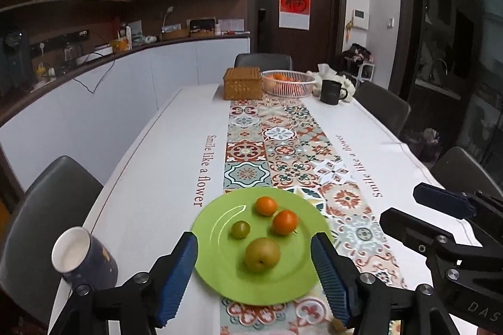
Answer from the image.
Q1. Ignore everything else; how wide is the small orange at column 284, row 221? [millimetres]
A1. 41 millimeters, roughly.

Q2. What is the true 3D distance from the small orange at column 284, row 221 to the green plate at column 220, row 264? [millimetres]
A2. Estimated: 115 millimeters.

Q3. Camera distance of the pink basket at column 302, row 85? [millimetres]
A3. Somewhere near 833 millimeters.

